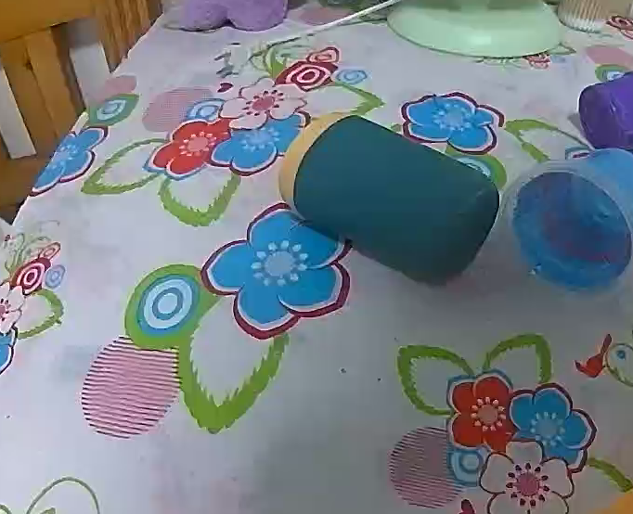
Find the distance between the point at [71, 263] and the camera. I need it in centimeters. 35.0 cm from the camera.
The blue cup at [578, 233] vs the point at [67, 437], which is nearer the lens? The point at [67, 437], by the look of it.
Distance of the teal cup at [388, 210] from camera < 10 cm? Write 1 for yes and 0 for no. 0
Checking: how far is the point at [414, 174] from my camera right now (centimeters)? Estimated at 28.7 cm.
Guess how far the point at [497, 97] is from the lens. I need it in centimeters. The camera is 43.7 cm from the point at [497, 97].
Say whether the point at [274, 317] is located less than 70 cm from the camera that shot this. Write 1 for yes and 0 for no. 1
